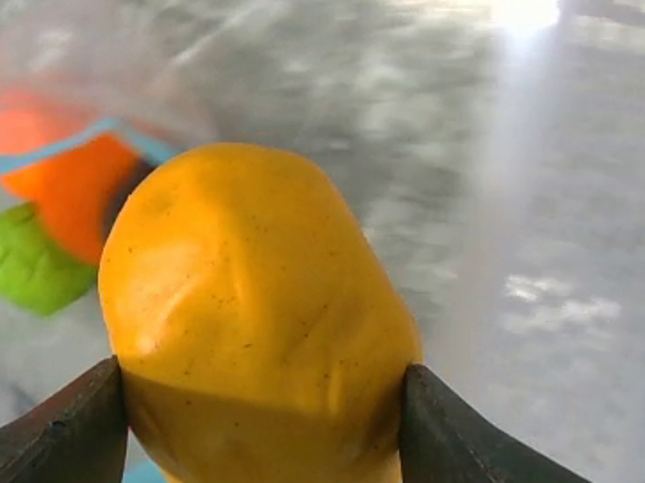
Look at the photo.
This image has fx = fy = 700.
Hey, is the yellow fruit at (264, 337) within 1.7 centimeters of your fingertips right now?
No.
